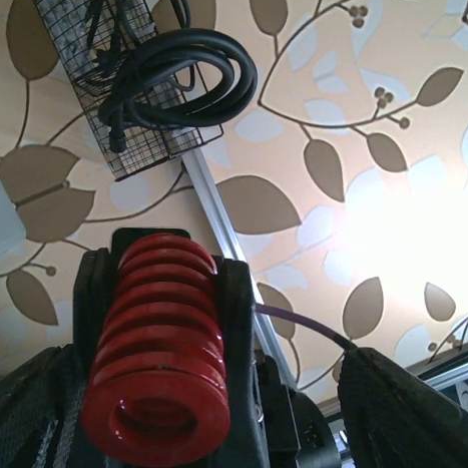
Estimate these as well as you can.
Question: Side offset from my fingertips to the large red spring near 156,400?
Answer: 0.012 m to the left

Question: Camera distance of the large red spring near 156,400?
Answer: around 0.079 m

